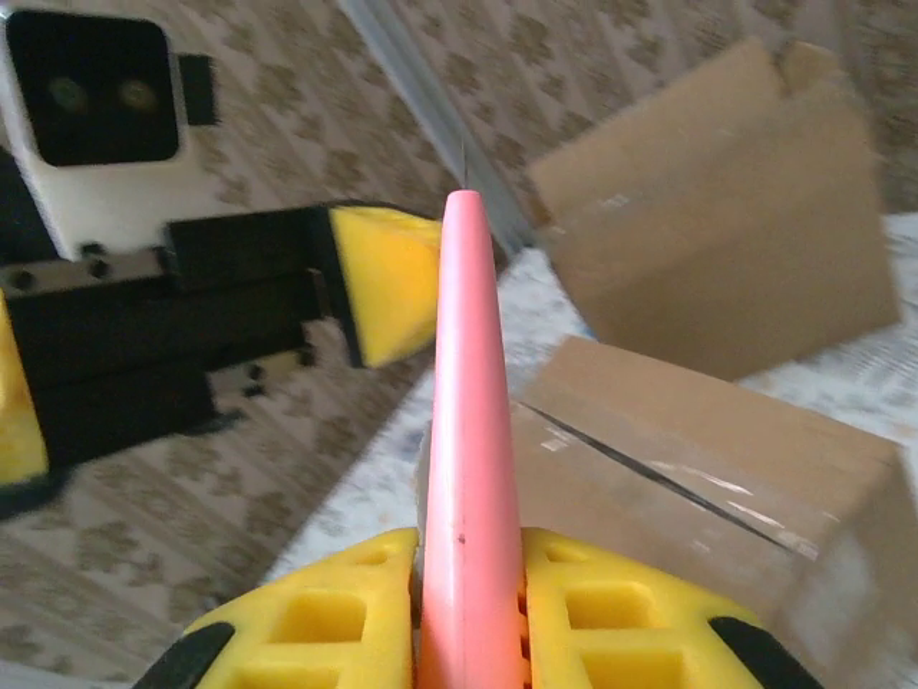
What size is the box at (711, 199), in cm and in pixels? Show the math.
Physical size ~ 26.8 cm
Opposite edges: (671, 86), (771, 365)
Size in the image = sqrt((771 - 671)**2 + (365 - 86)**2) = 296 px
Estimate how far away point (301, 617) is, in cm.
7.1
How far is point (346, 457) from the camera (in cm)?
86.5
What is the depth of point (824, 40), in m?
0.504
